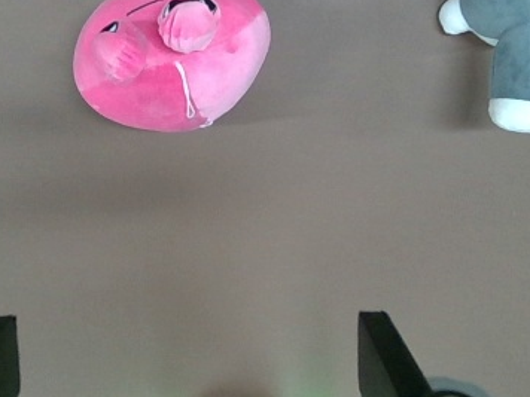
Is the pink toy at (171, 51) less than 20 centimetres from where the fingers end? Reply YES or NO. Answer: NO
